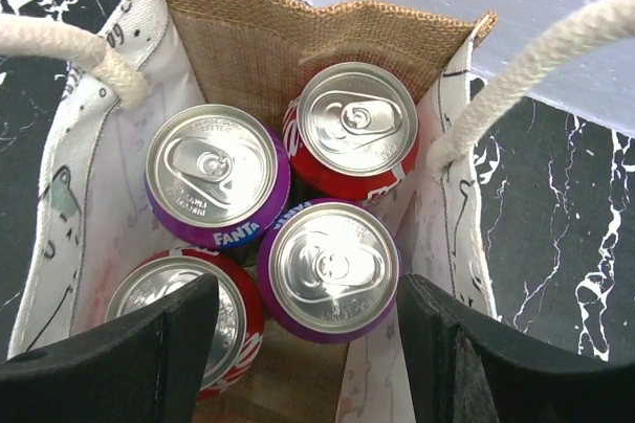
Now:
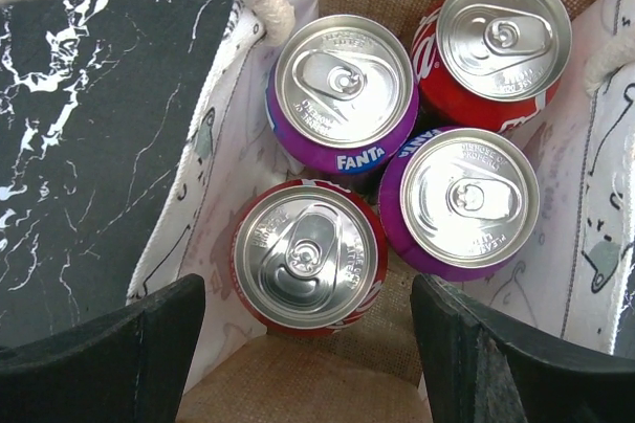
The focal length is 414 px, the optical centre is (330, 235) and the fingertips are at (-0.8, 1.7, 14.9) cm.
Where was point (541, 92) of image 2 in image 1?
[397, 164]
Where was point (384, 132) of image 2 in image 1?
[255, 208]
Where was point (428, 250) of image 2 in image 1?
[296, 318]
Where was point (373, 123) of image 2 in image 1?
[244, 201]
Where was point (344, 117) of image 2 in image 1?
[215, 198]
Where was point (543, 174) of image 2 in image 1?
[421, 243]
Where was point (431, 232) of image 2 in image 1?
[299, 300]
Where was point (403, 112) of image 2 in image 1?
[271, 188]
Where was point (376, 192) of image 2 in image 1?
[254, 262]
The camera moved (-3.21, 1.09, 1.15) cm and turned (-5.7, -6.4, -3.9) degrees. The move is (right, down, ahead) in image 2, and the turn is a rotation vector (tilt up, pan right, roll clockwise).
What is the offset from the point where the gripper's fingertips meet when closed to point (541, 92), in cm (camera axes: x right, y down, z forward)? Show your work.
Same point in image 1: (397, 164)
Lens distortion: small
With the camera's turn undone = (397, 164) rotated by (5.7, 6.4, 3.9) degrees = (454, 125)
Parallax in x = 454 - 541 = -87 px
Pixels from centre = 454 - 330 = 124 px
Depth = (focal length * move right - pixels from centre * move ahead) / parallax = (414 * (-3.21) - 124 * 1.15) / (-87) = (-1328.94 - 142.6) / (-87) = -1471.54 / (-87) = 16.9 cm
Right of the camera = (x - centre x) * depth / focal length = (541 - 330) * 16.9 / 414 = 8.6 cm
Down from the camera = (y - centre y) * depth / focal length = (92 - 235) * 16.9 / 414 = -5.8 cm
From the fingertips = (right, down, depth) - fingertips = (8.6, -5.8, 16.9) - (-0.8, 1.7, 14.9) = (9.4, -7.5, 2.0) cm
Would the fingertips close on that exact spot? no
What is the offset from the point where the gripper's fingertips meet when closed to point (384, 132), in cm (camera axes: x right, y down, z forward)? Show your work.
Same point in image 1: (255, 208)
Lens distortion: small
With the camera's turn undone = (255, 208) rotated by (5.7, 6.4, 3.9) degrees = (305, 163)
Parallax in x = 305 - 384 = -79 px
Pixels from centre = 305 - 330 = -25 px
Depth = (focal length * move right - pixels from centre * move ahead) / parallax = (414 * (-3.21) - (-25) * 1.15) / (-79) = (-1328.94 - (-28.75)) / (-79) = -1300.19 / (-79) = 16.5 cm
Right of the camera = (x - centre x) * depth / focal length = (384 - 330) * 16.5 / 414 = 2.2 cm
Down from the camera = (y - centre y) * depth / focal length = (132 - 235) * 16.5 / 414 = -4.1 cm
From the fingertips = (right, down, depth) - fingertips = (2.2, -4.1, 16.5) - (-0.8, 1.7, 14.9) = (3.0, -5.8, 1.6) cm
Would the fingertips close on that exact spot? no
